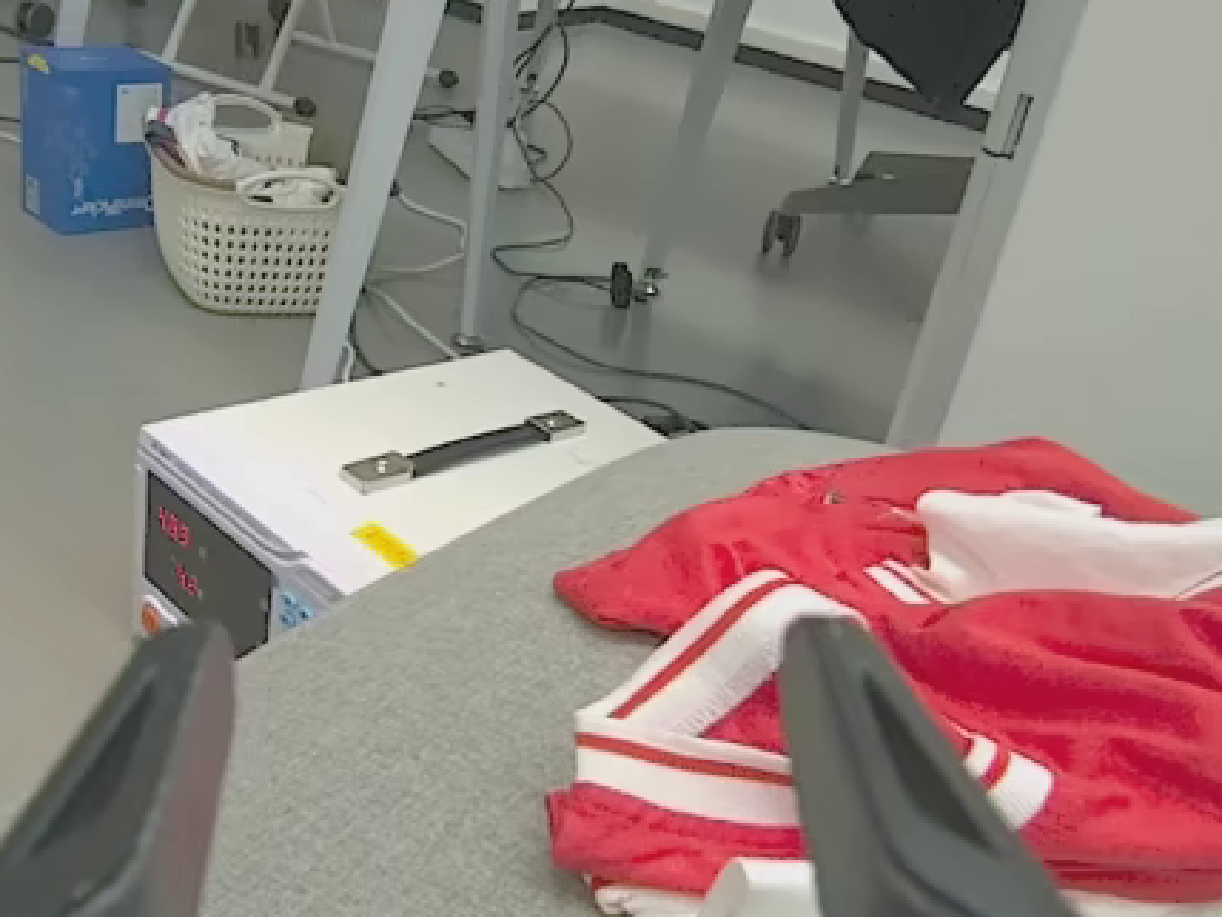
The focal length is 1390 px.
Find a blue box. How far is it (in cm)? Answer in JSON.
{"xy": [89, 86], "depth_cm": 154.9}
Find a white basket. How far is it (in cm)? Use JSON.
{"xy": [240, 243], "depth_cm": 145.2}
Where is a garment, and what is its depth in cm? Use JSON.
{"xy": [1192, 670], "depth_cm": 31.4}
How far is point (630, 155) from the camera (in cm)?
228.7
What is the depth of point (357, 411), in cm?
95.2
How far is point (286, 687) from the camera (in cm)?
38.1
